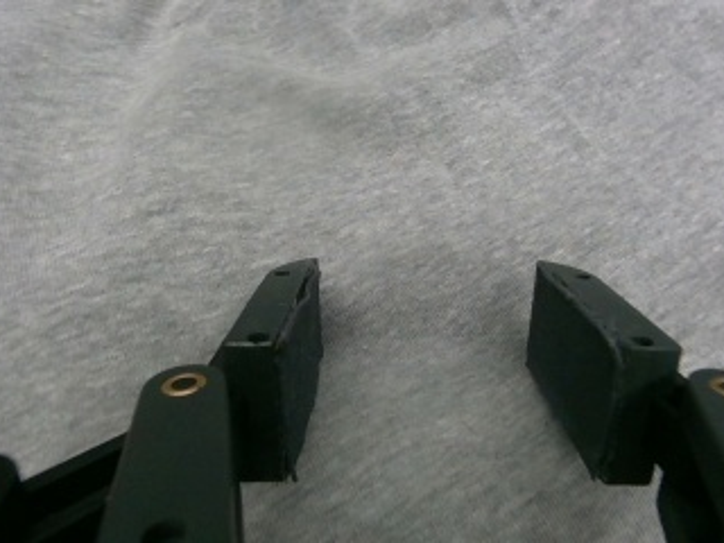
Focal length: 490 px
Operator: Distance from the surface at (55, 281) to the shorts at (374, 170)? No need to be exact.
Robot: 8 cm
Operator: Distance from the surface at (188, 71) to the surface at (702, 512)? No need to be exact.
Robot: 17 cm
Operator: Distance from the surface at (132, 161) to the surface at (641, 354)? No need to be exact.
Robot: 13 cm
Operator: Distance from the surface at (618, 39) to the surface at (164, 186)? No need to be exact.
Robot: 16 cm
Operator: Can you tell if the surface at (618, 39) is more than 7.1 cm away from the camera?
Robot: yep
